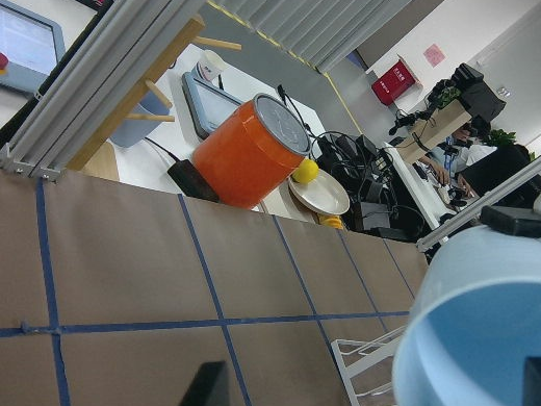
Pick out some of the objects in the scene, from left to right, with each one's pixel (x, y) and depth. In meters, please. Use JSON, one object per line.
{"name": "black power adapter", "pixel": [191, 183], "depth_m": 0.929}
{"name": "tablet", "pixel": [209, 105], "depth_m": 1.185}
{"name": "orange canister", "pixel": [262, 143], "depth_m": 0.936}
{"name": "yellow ball", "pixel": [307, 171], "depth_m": 1.254}
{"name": "white plate", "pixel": [325, 196], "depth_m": 1.306}
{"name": "black power adapter", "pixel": [344, 143], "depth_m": 1.519}
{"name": "black power adapter", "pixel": [366, 216], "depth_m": 1.396}
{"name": "black power adapter", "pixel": [368, 149], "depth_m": 1.590}
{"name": "black power adapter", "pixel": [369, 191], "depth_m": 1.454}
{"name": "black power adapter", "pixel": [384, 232], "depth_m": 1.422}

